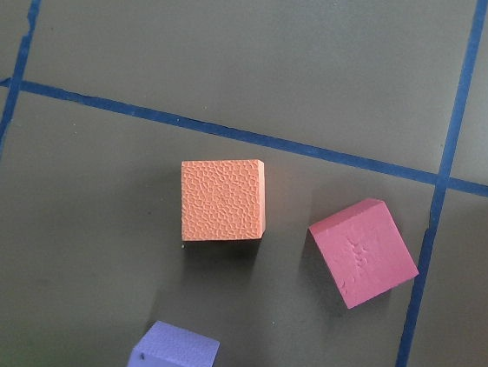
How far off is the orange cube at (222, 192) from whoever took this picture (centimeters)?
Around 30.4 centimeters.

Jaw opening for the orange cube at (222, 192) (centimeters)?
Maybe 6.3 centimeters.

